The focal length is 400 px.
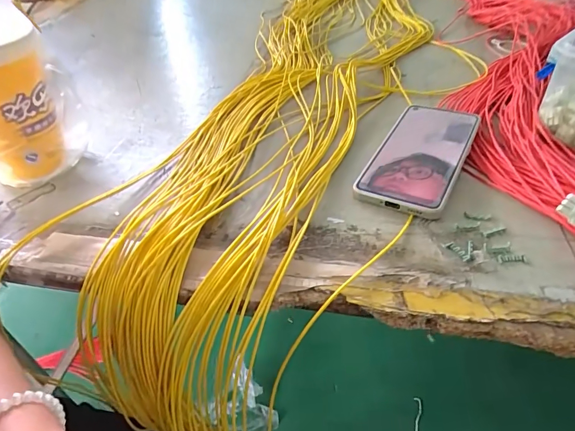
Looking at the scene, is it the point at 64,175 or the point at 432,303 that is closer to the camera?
the point at 432,303

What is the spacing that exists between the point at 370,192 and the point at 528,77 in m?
0.282

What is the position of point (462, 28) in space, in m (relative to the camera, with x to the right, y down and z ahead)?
(0.282, -0.302, 0.638)

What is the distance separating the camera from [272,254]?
0.974 ft

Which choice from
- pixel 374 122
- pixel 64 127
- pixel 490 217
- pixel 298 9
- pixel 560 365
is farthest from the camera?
pixel 560 365

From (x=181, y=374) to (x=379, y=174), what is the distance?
0.228 meters

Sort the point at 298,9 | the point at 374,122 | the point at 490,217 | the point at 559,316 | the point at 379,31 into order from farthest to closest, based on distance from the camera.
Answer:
the point at 298,9 → the point at 379,31 → the point at 374,122 → the point at 490,217 → the point at 559,316

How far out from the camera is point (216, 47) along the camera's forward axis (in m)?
1.030

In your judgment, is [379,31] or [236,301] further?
[379,31]

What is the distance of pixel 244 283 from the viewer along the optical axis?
27.2 centimetres

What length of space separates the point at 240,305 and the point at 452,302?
0.141 metres

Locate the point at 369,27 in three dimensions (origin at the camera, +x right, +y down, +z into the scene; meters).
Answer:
(0.135, -0.308, 0.651)

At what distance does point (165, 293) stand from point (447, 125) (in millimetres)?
305

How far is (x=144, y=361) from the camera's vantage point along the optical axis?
282 mm

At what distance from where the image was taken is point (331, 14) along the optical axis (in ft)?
2.308

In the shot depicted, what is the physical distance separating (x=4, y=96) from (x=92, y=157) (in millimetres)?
110

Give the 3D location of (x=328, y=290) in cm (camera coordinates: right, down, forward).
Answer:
(2.8, 5.1, 26.9)

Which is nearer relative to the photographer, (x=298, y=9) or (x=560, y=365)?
(x=298, y=9)

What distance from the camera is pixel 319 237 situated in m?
0.311

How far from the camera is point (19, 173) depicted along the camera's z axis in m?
0.362

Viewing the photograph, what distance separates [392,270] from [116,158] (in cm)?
30.1

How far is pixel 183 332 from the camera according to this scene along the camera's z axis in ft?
0.872

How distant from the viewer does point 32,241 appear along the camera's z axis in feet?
1.032
